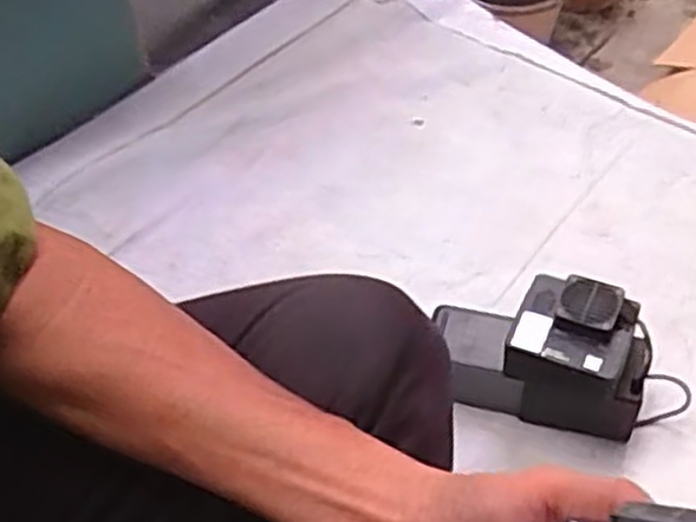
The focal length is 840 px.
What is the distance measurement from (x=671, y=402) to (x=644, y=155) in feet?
0.973

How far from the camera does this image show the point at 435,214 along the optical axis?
753 mm

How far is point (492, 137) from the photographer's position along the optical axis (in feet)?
2.717

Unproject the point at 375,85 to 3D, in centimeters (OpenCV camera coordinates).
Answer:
(2.9, -18.7, 89.5)

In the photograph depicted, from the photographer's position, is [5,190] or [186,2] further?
[186,2]

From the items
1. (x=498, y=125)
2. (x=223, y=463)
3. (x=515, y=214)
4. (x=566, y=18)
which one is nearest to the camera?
(x=223, y=463)

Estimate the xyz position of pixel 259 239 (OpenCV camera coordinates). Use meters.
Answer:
(-0.075, -0.019, 0.721)

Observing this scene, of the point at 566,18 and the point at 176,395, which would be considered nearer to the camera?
the point at 176,395

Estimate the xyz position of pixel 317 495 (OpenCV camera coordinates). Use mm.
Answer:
(-13, 104, 377)

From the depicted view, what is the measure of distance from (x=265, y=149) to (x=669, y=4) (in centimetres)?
158.7

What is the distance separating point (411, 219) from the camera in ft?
2.453

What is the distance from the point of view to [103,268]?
414mm

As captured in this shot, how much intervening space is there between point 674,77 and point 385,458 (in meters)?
1.520

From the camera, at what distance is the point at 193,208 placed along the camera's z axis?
2.469 ft

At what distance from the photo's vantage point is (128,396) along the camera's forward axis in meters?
0.387

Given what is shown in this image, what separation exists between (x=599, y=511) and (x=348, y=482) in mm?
109

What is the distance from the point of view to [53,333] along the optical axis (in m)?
0.387

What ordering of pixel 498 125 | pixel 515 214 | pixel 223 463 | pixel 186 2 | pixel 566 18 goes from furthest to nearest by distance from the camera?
pixel 566 18 → pixel 186 2 → pixel 498 125 → pixel 515 214 → pixel 223 463

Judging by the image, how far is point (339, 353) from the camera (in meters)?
0.441

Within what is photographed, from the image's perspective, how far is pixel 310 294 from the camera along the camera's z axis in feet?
1.520

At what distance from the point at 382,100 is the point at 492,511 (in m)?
0.596

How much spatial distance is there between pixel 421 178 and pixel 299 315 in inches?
14.58

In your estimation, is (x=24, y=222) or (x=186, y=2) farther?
(x=186, y=2)
